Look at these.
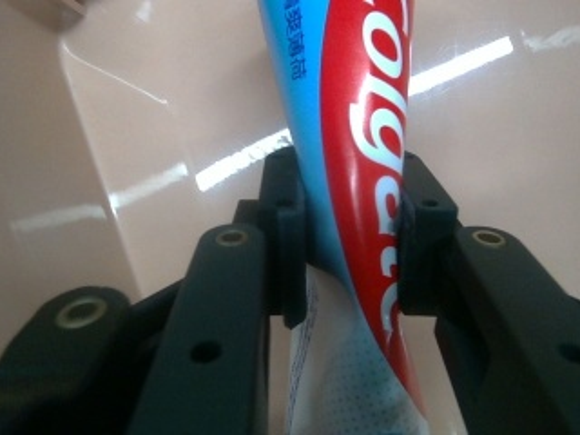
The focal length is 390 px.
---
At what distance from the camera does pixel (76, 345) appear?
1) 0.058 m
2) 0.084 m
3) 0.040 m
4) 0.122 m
1

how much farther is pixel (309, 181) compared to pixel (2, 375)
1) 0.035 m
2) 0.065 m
1

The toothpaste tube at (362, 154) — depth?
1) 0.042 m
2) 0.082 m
2

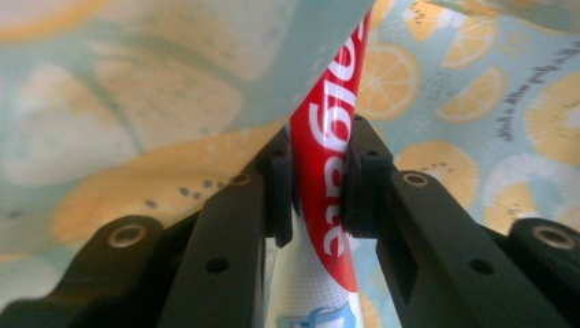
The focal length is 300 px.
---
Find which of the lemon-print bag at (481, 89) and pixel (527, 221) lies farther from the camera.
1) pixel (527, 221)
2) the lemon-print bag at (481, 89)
2

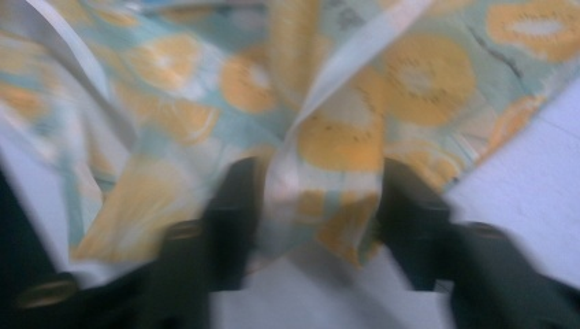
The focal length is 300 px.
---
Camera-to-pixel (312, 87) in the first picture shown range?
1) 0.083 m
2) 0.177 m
1

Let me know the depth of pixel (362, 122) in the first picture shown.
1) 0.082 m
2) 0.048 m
1

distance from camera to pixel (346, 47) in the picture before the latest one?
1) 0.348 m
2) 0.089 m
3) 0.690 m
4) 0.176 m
2

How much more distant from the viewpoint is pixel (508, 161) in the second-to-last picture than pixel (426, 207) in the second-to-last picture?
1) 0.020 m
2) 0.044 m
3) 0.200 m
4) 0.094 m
4

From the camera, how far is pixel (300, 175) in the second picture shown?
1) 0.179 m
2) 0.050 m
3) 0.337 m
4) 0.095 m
4

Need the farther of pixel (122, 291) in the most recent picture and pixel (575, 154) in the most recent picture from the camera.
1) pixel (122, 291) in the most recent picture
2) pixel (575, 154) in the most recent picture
2

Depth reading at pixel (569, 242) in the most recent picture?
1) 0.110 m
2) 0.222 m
1

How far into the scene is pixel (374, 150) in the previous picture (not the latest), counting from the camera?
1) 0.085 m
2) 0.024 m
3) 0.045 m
1

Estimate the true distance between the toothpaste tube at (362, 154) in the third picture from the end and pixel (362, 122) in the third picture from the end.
0.007 m.

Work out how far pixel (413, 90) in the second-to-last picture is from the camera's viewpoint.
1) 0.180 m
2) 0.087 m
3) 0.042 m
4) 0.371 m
1

